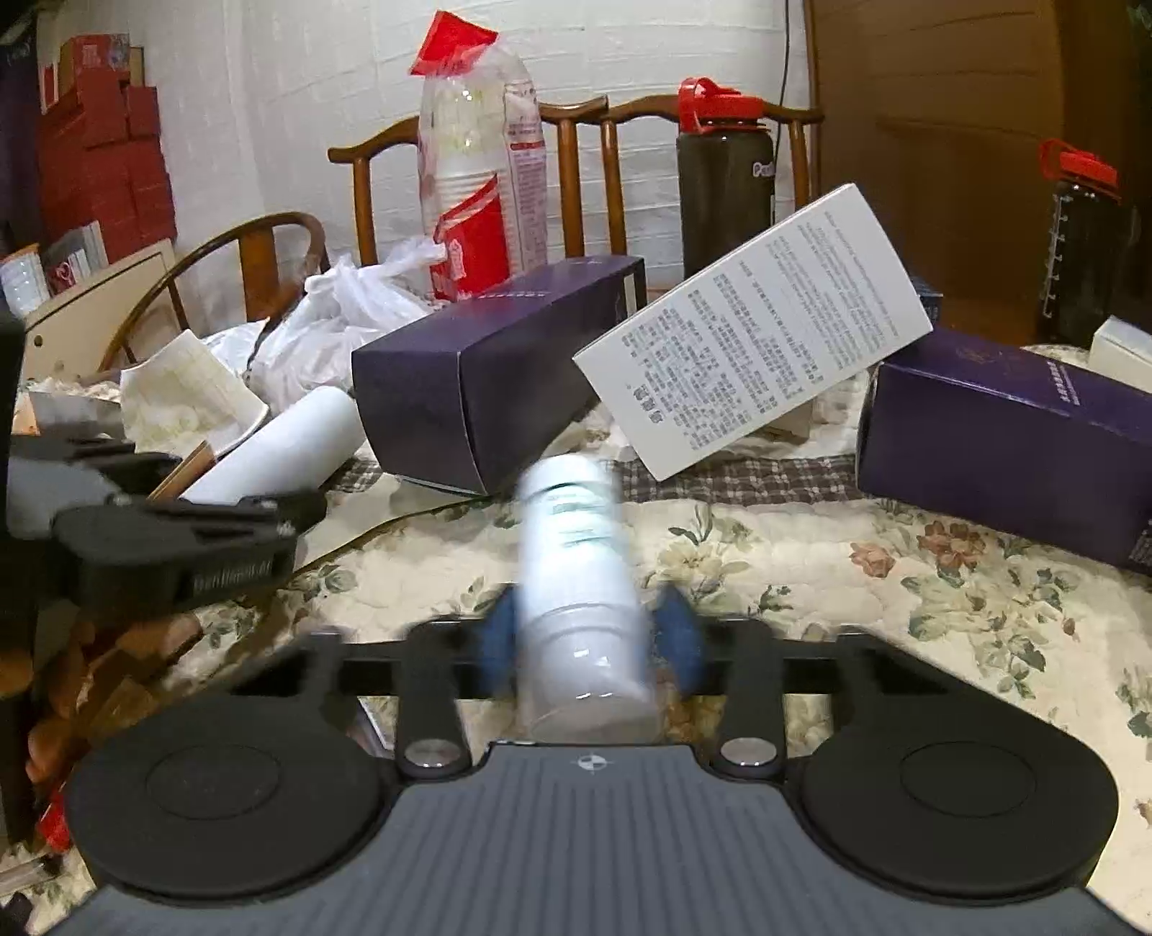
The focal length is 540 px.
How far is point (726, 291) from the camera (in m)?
0.174
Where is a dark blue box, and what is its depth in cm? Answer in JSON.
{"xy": [1001, 437], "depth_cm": 15.1}
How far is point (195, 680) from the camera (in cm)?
14.5
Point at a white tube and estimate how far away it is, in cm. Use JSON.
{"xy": [317, 433], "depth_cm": 23.5}
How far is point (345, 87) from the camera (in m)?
0.977
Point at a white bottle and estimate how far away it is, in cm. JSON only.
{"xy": [585, 687], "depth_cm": 9.6}
